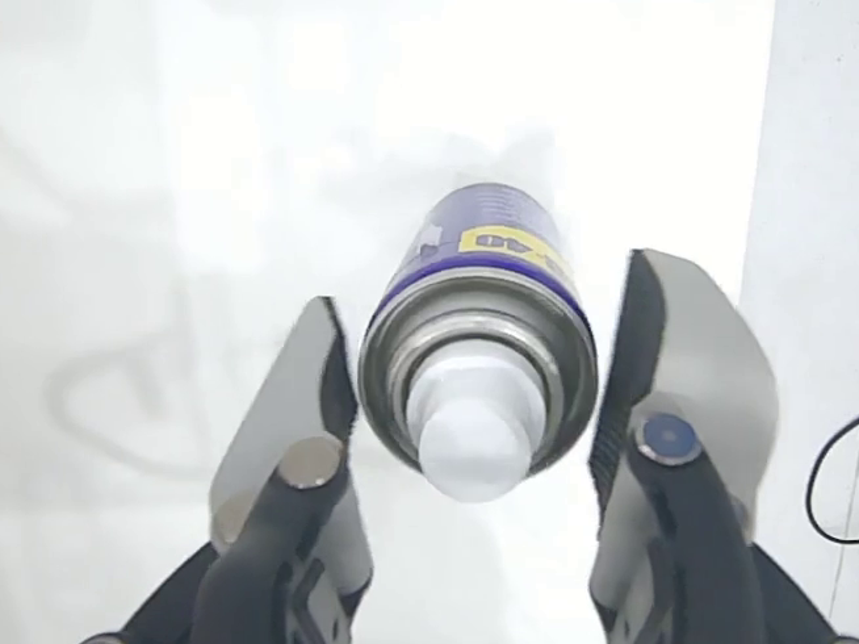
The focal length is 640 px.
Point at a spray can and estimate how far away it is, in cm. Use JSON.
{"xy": [476, 376], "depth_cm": 9.5}
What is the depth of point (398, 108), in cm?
18.0
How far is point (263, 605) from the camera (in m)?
0.072
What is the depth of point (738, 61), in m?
0.179
